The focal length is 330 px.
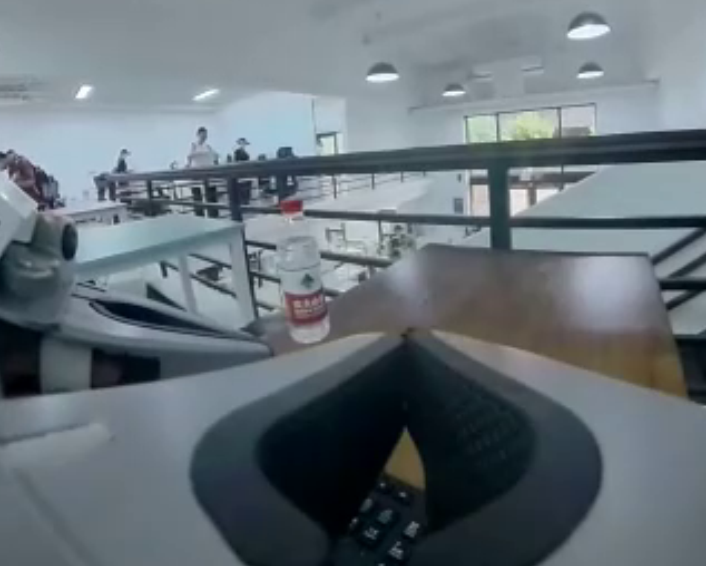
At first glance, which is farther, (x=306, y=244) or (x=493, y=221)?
(x=493, y=221)

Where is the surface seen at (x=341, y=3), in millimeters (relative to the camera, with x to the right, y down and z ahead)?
(-346, -4316, 4129)

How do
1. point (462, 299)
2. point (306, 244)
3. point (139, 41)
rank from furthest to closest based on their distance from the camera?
point (139, 41), point (462, 299), point (306, 244)

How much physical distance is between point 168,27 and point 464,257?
5976 millimetres

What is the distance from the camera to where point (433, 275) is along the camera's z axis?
0.764m

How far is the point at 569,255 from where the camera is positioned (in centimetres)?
72.7

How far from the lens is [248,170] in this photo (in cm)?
158.9

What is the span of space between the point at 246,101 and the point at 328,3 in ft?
9.031

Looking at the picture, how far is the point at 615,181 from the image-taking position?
67.19 inches

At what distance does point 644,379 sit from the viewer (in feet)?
1.072

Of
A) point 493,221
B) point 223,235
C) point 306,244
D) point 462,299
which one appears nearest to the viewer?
point 306,244

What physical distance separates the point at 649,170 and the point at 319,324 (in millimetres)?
2317

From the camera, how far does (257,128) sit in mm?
6268

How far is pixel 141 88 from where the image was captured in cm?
511.1

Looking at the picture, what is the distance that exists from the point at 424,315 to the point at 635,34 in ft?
21.712

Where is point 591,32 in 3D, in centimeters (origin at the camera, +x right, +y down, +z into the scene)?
(271.9, -271.7, 249.8)

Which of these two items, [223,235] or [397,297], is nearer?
[397,297]

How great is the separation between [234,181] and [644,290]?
1831mm

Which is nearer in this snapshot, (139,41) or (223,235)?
(223,235)

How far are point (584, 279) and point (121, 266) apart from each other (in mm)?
1410

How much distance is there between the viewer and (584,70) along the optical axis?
425.9 centimetres

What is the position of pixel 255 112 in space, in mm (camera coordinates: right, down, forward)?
(-2104, -3304, 6195)

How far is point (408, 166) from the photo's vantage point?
1.028m
